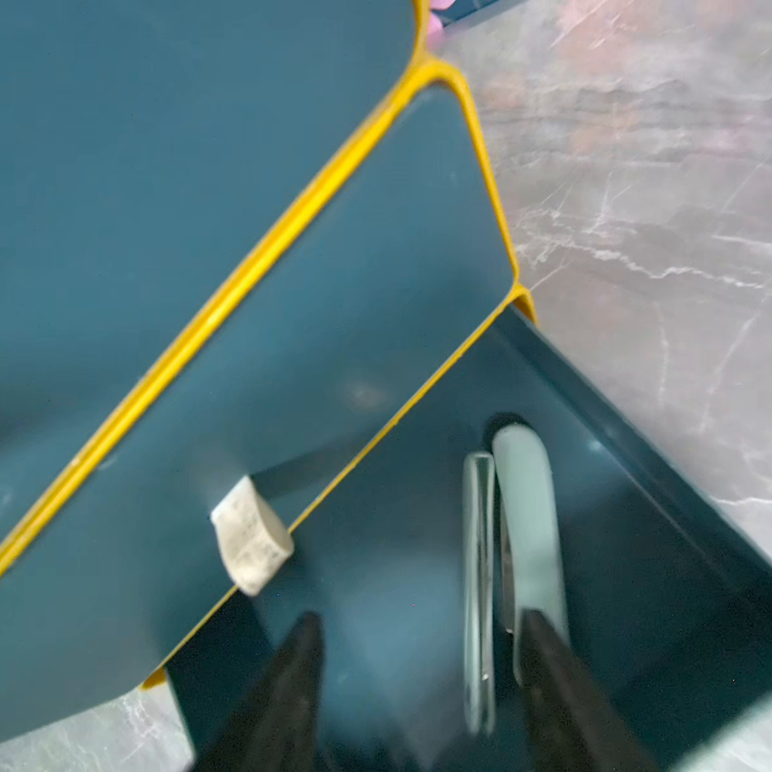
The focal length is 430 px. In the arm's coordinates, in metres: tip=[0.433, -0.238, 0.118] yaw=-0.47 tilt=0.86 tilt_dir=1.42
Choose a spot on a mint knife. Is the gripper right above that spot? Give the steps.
Mint knife: at (525, 508)
Spot straight below the gripper: (507, 593)
Error right in the image ≈ 0.010 m
Error up in the image ≈ 0.031 m
Image right, in the arm's axes = (cos(yaw), sin(yaw)) = (cos(-0.47), sin(-0.47)) = (0.892, -0.453)
Image up, in the arm's axes = (-sin(yaw), cos(yaw)) = (0.453, 0.892)
Move = error right × image right + error up × image up = 0.010 × (0.892, -0.453) + 0.031 × (0.453, 0.892) = (0.023, 0.023) m
Goal = tip + move = (0.433, -0.238) + (0.023, 0.023) = (0.456, -0.215) m
Length of the move = √(0.023² + 0.023²) = 0.033 m
Lined up (within 0.02 m)? 0.033 ≥ 0.02, so no
